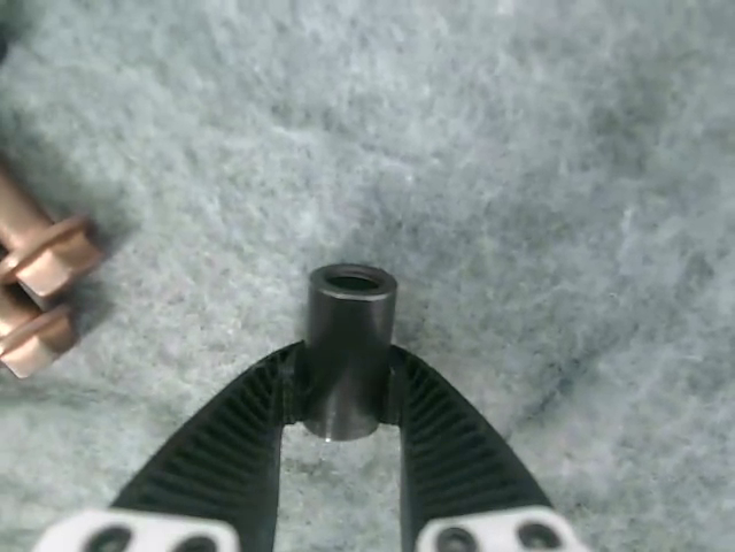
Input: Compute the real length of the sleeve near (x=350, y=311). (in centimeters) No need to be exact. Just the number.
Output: 4
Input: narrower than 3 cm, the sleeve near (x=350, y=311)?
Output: Yep
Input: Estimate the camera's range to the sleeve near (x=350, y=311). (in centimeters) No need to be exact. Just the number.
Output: 10
